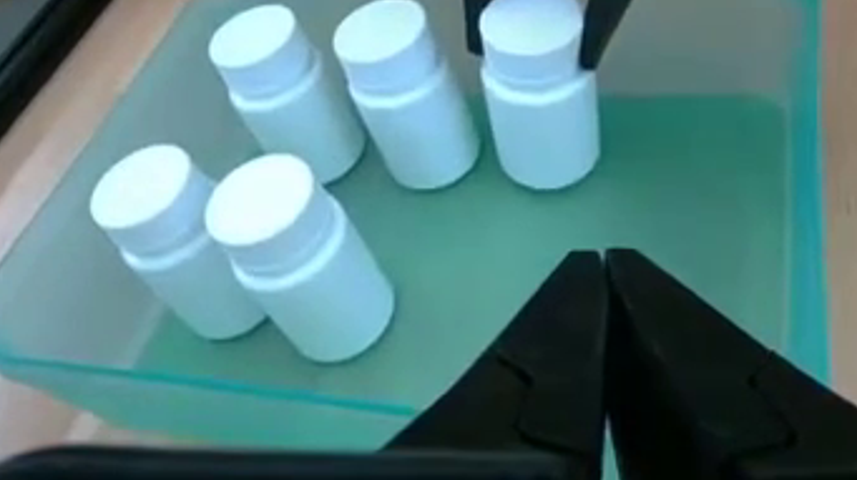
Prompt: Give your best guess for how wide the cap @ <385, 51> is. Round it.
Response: To fit around the cap @ <385, 51>, the fingers should spread 3 centimeters.

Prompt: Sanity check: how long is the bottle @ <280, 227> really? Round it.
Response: The longest side of the bottle @ <280, 227> is approximately 8 centimeters.

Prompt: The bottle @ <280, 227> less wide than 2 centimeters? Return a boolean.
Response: False

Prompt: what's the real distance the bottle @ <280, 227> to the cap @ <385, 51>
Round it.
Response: The real-world distance between the bottle @ <280, 227> and the cap @ <385, 51> is approximately 8 centimeters.

